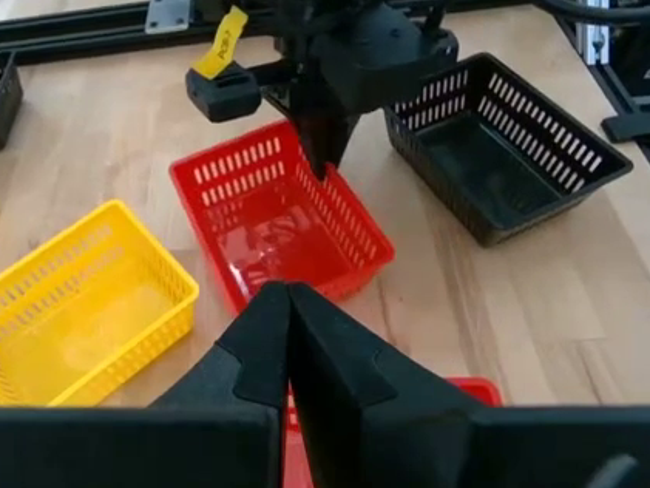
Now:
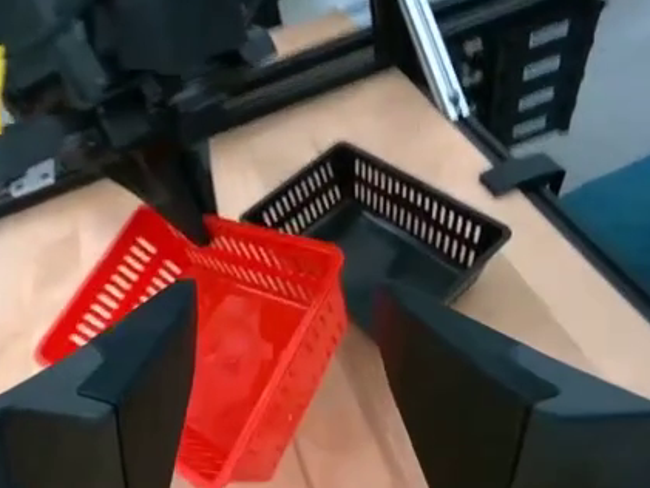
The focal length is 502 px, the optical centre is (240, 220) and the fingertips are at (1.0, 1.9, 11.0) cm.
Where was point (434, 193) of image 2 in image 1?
[567, 119]
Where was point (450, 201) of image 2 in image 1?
[580, 129]
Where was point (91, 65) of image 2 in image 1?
out of view
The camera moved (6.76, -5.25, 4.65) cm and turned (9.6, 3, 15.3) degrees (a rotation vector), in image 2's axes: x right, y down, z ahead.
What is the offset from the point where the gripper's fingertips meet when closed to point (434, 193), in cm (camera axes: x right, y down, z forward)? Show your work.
Same point in image 1: (567, 119)
Lens distortion: small
With the camera's turn undone = (567, 119) rotated by (-9.6, -3, -15.3) degrees = (497, 131)
Disparity in x = 497 − 434 = 63 px
Pixels from centre = 497 − 240 = 257 px
Depth = (focal length × move right − pixels from centre × move ahead) / disparity = (502 × 6.76 − 257 × 4.65) / 63 = (3393.52 − 1195.05) / 63 = 2198.47 / 63 = 34.9 cm
Right of the camera ≈ 13.6 cm
Down from the camera ≈ -1.9 cm
Offset = (right, down, depth) − fingertips = (13.6, -1.9, 34.9) − (1.0, 1.9, 11.0) = (12.6, -3.8, 23.9) cm
If I closed now, would that point be between the fingertips? no
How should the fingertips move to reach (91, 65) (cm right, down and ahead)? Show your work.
Same point in image 1: out of view, so can't triangulate
Depth ≈ 22.2 cm
Right of the camera = (x − centre x) × depth / focal length = (91 − 240) × 22.2 / 502 = -6.6 cm
Down from the camera = (y − centre y) × depth / focal length = (65 − 220) × 22.2 / 502 = -6.9 cm
Offset = (right, down, depth) − fingertips = (-6.6, -6.9, 22.2) − (1.0, 1.9, 11.0) = (-7.6, -8.8, 11.2) cm
If I closed now, would that point be between the fingertips? no
